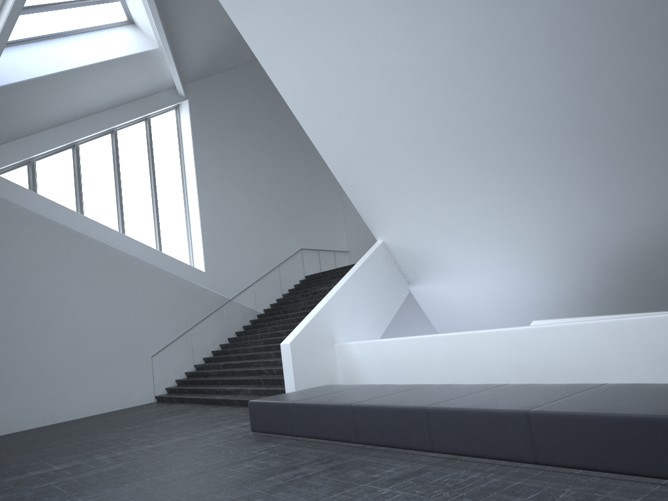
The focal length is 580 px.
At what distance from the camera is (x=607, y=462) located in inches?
171

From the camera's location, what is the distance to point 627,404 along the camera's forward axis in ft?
15.2

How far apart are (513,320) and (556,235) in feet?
16.4

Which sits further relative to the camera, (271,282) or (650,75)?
(271,282)

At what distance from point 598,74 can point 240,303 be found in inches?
555

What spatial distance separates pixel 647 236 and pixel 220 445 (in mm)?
8191

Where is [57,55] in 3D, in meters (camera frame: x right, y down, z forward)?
(-6.64, -4.68, 13.91)

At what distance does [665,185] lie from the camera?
9.23 metres

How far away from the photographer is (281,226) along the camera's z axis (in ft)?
73.0

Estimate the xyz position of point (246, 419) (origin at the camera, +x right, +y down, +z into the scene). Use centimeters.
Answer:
(-161, 309, 1058)

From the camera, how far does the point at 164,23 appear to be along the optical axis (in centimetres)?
1514

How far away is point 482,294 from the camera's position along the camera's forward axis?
629 inches

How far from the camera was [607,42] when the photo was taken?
772 centimetres

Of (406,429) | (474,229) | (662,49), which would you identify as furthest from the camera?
(474,229)

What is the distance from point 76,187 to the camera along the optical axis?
16.1m

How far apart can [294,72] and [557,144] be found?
18.0 ft

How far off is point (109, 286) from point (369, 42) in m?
9.90

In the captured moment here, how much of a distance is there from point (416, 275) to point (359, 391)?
9.81 metres

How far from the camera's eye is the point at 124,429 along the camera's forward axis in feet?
36.9

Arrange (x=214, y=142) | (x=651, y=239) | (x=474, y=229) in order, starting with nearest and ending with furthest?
(x=651, y=239) < (x=474, y=229) < (x=214, y=142)

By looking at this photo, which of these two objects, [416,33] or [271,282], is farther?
[271,282]

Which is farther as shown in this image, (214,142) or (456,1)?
(214,142)

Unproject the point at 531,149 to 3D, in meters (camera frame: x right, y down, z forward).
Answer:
(3.49, -1.78, 10.19)
